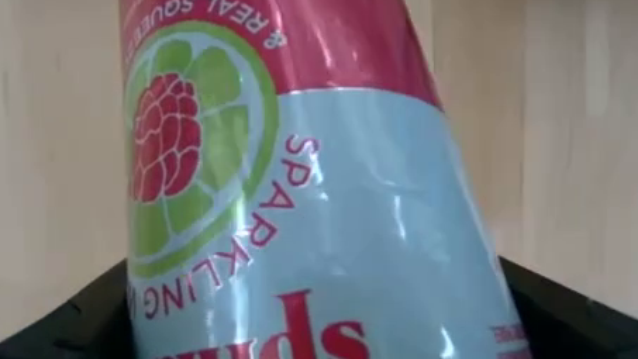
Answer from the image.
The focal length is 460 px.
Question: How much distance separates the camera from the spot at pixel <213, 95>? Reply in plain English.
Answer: Around 7.1 cm.

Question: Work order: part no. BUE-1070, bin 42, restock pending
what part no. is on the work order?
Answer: The part number is BUE-1070.

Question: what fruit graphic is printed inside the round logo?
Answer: A red raspberry on top of a green citrus slice.

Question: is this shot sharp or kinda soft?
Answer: It's a bit soft, with the fine detail slightly blurred.

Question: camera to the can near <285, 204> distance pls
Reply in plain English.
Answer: The camera is 6.3 cm from the can near <285, 204>.

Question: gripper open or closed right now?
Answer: It looks partly open, with the dark jaws apart on either side of the item between them.

